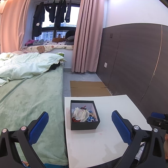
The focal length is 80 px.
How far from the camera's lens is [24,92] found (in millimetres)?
403

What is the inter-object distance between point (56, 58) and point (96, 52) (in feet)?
3.85

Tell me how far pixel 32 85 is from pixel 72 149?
0.50m

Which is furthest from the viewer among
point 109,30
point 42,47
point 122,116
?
point 42,47

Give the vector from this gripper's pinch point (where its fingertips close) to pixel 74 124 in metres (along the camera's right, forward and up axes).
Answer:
(-0.025, 0.120, -0.095)

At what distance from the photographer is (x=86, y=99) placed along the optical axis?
0.45 meters

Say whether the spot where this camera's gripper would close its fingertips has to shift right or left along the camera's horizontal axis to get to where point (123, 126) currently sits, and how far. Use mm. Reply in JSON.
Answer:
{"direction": "right", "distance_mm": 53}

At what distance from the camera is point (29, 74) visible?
57.5 centimetres

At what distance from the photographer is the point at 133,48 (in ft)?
2.68

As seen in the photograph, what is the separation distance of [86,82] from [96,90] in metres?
0.32

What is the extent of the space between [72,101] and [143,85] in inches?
31.36

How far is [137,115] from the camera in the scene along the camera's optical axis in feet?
1.21

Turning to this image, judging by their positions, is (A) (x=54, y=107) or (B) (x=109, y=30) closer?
(A) (x=54, y=107)

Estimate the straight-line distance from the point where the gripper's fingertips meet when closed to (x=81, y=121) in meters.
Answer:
0.18

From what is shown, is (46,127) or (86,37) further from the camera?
(86,37)

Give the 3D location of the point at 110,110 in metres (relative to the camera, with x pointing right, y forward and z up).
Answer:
(0.143, 0.395, -0.140)

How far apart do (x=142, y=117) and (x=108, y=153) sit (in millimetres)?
314

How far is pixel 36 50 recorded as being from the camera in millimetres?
1472

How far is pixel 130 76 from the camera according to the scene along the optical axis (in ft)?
2.99

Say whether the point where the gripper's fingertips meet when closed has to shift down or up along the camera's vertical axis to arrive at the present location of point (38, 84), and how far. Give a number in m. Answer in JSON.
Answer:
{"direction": "up", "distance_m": 0.044}

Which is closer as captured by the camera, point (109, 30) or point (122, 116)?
point (122, 116)

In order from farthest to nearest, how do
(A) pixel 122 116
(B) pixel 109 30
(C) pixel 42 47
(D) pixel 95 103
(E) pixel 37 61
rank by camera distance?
(C) pixel 42 47 → (B) pixel 109 30 → (E) pixel 37 61 → (D) pixel 95 103 → (A) pixel 122 116

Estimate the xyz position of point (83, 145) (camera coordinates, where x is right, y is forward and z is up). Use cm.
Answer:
(0.1, 21.8, -21.6)

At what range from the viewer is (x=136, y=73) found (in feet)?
2.65

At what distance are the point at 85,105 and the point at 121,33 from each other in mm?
1240

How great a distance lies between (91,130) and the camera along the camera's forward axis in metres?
0.28

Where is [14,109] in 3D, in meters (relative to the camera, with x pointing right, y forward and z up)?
(-0.353, 0.275, -0.125)
